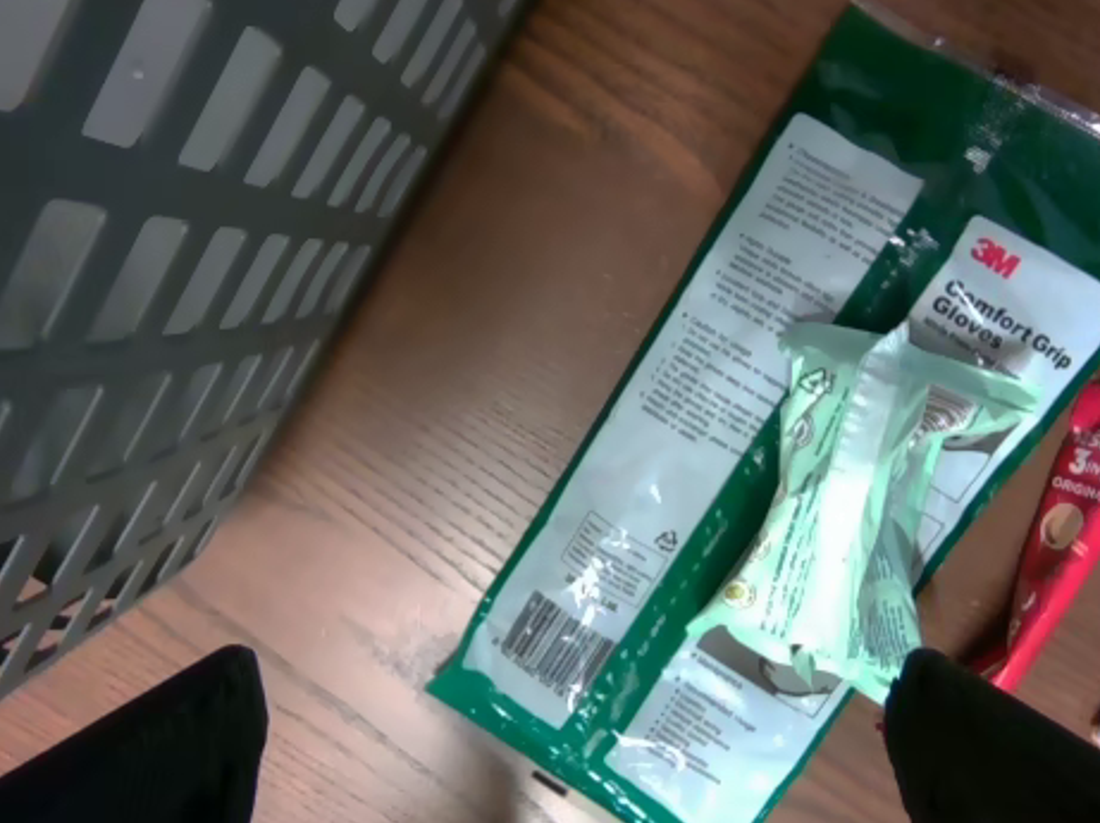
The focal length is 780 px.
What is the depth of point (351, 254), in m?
0.242
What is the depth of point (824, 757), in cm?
30.0
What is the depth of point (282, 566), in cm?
32.3
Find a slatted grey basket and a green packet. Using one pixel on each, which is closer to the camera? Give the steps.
Slatted grey basket: at (115, 163), depth ≈ 11.5 cm
Green packet: at (814, 607), depth ≈ 24.6 cm
Comparison: 11.5 < 24.6
Closer: slatted grey basket
